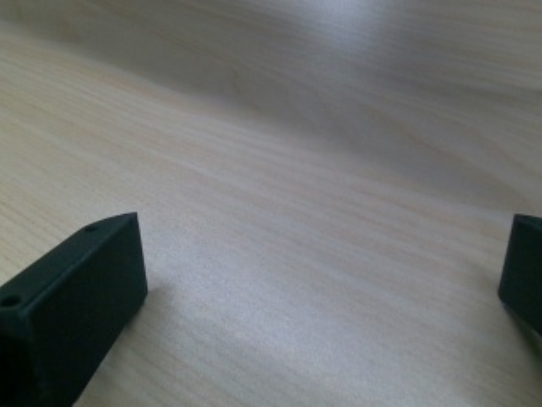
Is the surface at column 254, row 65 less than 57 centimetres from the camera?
yes

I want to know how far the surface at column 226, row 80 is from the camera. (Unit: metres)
That's 0.222 metres.

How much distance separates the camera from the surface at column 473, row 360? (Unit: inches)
The surface at column 473, row 360 sits about 4.5 inches away.

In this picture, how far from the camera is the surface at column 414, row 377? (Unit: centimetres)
11.3 centimetres or so.

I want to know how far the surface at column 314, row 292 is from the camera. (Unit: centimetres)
Its depth is about 13.3 centimetres.

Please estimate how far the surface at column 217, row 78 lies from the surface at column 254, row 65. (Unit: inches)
Somewhere around 1.0 inches.

